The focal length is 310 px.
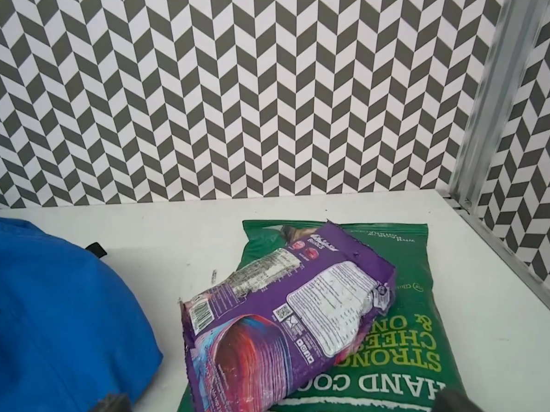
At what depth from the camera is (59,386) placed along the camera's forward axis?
0.631ft

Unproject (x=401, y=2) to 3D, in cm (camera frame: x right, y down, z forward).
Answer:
(14.2, -21.7, 38.0)

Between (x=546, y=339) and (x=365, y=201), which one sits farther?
(x=365, y=201)

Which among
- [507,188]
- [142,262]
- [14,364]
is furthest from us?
[507,188]

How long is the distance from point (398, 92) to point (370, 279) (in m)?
0.285

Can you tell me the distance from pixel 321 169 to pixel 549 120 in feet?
0.826

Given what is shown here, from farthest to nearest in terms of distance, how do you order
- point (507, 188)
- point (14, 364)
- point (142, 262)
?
1. point (507, 188)
2. point (142, 262)
3. point (14, 364)

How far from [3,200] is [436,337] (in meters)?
0.606

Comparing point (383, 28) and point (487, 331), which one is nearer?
point (487, 331)

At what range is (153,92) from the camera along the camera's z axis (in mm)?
405

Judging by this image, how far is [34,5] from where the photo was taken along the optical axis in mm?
351

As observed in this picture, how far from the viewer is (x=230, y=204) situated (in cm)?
45.5

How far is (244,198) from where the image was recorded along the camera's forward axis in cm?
46.9

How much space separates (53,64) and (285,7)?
0.299m

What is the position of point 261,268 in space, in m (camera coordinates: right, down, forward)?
(-0.012, 0.049, 0.255)

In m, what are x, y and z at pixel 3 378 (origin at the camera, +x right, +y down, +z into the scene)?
(-0.179, 0.106, 0.184)

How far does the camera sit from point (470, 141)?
0.463m

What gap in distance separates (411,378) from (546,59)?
358mm

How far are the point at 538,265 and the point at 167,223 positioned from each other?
0.441 meters

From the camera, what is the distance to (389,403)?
0.190 m

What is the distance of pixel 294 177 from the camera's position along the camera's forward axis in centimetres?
47.4

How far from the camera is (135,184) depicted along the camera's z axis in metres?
0.466

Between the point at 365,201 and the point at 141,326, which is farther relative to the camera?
the point at 365,201
